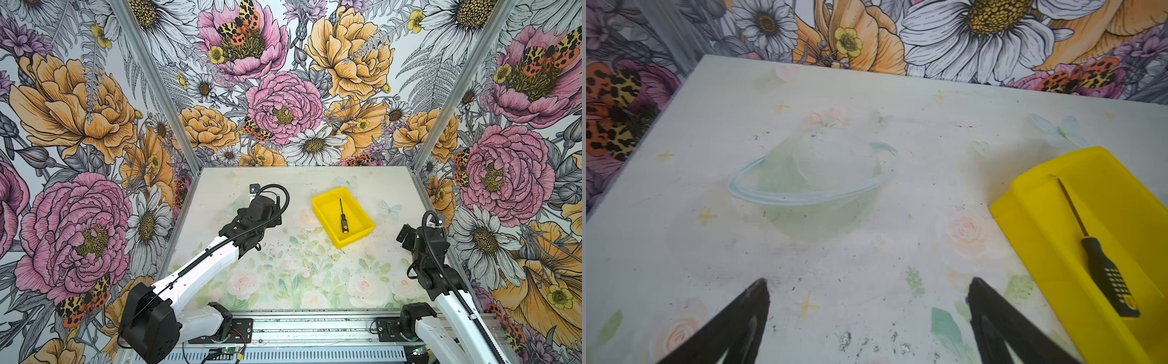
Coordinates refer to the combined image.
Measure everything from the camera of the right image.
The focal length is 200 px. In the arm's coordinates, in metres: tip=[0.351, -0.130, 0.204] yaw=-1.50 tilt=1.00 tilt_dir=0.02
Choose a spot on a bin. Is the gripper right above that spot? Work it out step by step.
Bin: pixel (1042, 246)
Going straight down, the gripper lands at: (858, 302)
Error right in the image ≈ 0.232 m
Error up in the image ≈ 0.055 m
Image right, in the arm's axes = (cos(yaw), sin(yaw)) = (cos(-1.50), sin(-1.50)) = (0.071, -0.997)
Image up, in the arm's axes = (-sin(yaw), cos(yaw)) = (0.997, 0.071)
Move = error right × image right + error up × image up = 0.232 × (0.071, -0.997) + 0.055 × (0.997, 0.071) = (0.071, -0.227) m
New position = tip + move = (0.351, -0.130) + (0.071, -0.227) = (0.422, -0.357) m
Distance to move = √(0.071² + (-0.227)²) = 0.238 m
Lined up (within 0.02 m)? 0.238 ≥ 0.02, so no
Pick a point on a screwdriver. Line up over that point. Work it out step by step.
Screwdriver: pixel (1102, 270)
Going straight down, the gripper lands at: (858, 302)
Error right in the image ≈ 0.325 m
Error up in the image ≈ 0.030 m
Image right, in the arm's axes = (cos(yaw), sin(yaw)) = (cos(-1.50), sin(-1.50)) = (0.071, -0.997)
Image up, in the arm's axes = (-sin(yaw), cos(yaw)) = (0.997, 0.071)
Move = error right × image right + error up × image up = 0.325 × (0.071, -0.997) + 0.030 × (0.997, 0.071) = (0.053, -0.322) m
New position = tip + move = (0.351, -0.130) + (0.053, -0.322) = (0.404, -0.452) m
Distance to move = √(0.053² + (-0.322)²) = 0.326 m
Lined up before the move (within 0.02 m)? 0.326 ≥ 0.02, so no
